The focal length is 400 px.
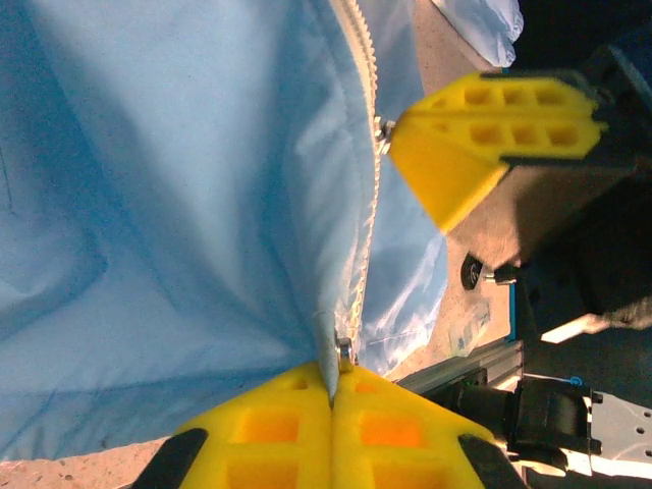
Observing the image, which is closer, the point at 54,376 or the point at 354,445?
the point at 354,445

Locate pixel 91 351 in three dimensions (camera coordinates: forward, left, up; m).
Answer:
(0.177, 0.106, -0.049)

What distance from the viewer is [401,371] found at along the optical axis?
0.41 meters

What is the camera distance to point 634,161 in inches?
4.57

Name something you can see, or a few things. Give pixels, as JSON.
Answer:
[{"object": "zipper", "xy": [376, 171]}]

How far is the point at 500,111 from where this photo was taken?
132 mm

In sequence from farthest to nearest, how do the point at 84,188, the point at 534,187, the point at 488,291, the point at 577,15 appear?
the point at 577,15 > the point at 488,291 > the point at 84,188 > the point at 534,187

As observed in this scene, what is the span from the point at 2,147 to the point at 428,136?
165mm

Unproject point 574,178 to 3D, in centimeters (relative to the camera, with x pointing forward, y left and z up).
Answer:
(11.8, -7.4, 2.0)

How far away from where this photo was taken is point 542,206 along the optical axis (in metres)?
0.13

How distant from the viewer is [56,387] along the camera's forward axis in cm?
16.9

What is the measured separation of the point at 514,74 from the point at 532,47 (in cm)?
81.2

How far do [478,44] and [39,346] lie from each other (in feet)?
2.31

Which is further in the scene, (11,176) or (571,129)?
(11,176)

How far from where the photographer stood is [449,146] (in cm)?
12.3

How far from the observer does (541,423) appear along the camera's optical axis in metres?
0.40

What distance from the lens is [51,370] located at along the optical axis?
167mm
